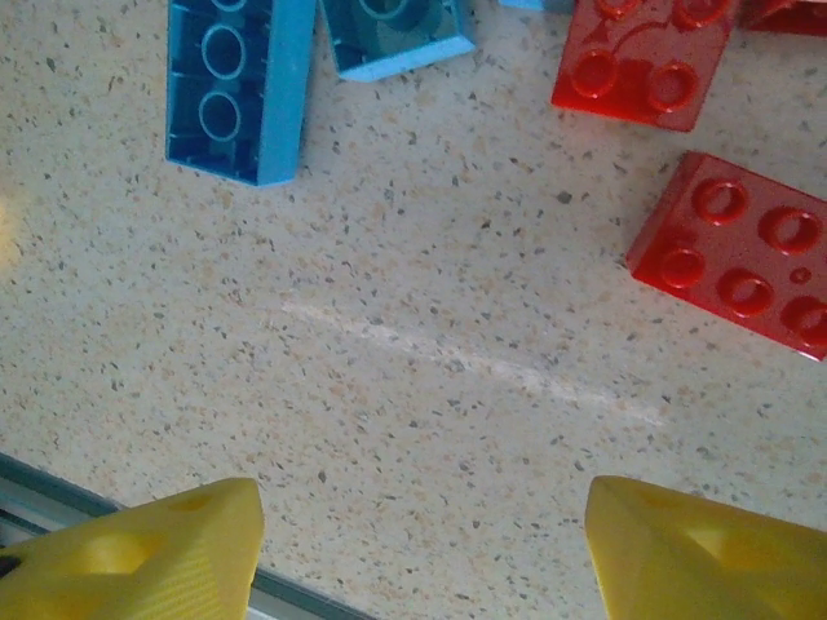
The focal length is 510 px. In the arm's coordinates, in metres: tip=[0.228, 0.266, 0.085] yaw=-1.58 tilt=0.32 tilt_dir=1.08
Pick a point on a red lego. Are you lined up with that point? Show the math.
Red lego: pixel (733, 242)
Spot straight below the gripper: (488, 353)
Gap right in the picture ≈ 0.058 m
Gap up in the picture ≈ 0.042 m
Picture right, in the arm's axes = (cos(yaw), sin(yaw)) = (cos(-1.58), sin(-1.58)) = (-0.009, -1.000)
Picture up, in the arm's axes = (-sin(yaw), cos(yaw)) = (1.000, -0.009)
Move = gap right × picture right + gap up × picture up = 0.058 × (-0.009, -1.000) + 0.042 × (1.000, -0.009) = (0.041, -0.058) m
Target = tip + move = (0.228, 0.266) + (0.041, -0.058) = (0.269, 0.208) m
Length of the move = √(0.041² + (-0.058)²) = 0.071 m
Lined up (within 0.02 m)? 0.071 ≥ 0.02, so no
